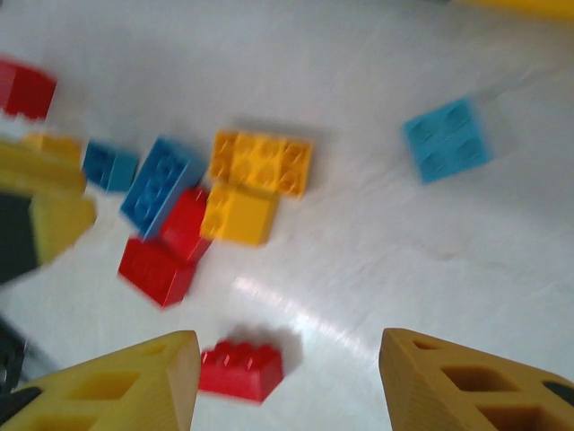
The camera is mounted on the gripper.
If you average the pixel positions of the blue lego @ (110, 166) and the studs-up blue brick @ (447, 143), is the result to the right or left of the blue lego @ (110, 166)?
Right.
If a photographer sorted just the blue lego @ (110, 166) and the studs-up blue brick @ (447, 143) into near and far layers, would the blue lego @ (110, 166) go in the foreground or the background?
The background.
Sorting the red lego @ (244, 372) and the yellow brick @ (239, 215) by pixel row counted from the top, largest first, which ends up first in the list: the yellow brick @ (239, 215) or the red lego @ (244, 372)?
The red lego.
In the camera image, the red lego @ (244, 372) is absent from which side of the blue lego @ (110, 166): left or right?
Left.
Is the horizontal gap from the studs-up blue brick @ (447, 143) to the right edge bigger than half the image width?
No.
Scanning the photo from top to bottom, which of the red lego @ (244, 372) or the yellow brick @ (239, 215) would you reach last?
The red lego.
